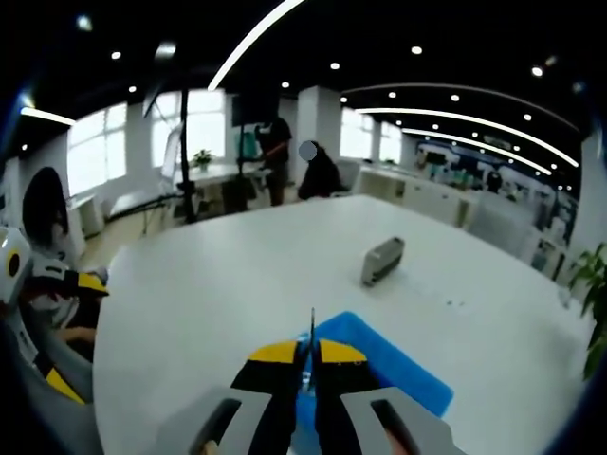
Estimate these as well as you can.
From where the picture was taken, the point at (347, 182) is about 81.5 inches away.
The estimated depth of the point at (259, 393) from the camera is 2.1 inches.
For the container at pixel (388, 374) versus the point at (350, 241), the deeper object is the point at (350, 241).
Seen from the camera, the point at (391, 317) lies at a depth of 11.3 inches.
